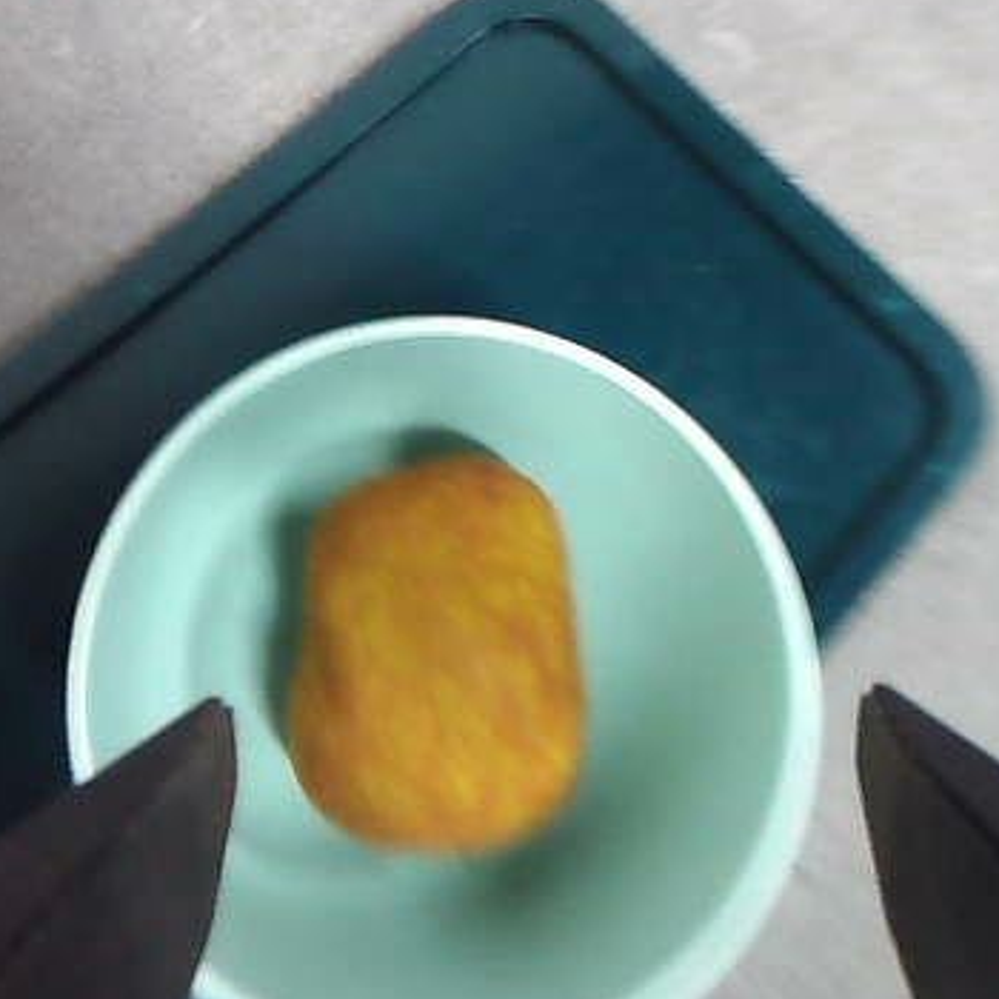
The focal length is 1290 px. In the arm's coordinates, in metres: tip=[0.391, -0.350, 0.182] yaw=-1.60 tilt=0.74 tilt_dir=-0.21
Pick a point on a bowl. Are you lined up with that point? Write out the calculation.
Bowl: pixel (483, 974)
Spot straight below the gripper: (465, 815)
Offset right in the image ≈ 0.005 m
Offset up in the image ≈ -0.025 m
Image right, in the arm's axes = (cos(yaw), sin(yaw)) = (cos(-1.60), sin(-1.60)) = (-0.029, -1.000)
Image up, in the arm's axes = (-sin(yaw), cos(yaw)) = (1.000, -0.029)
Move = offset right · image right + offset up · image up = 0.005 · (-0.029, -1.000) + (-0.025) · (1.000, -0.029) = (-0.025, -0.004) m
Target = tip + move = (0.391, -0.350) + (-0.025, -0.004) = (0.366, -0.354) m
Distance to move = √((-0.025)² + (-0.004)²) = 0.025 m
Lined up (within 0.02 m)? 0.025 ≥ 0.02, so no
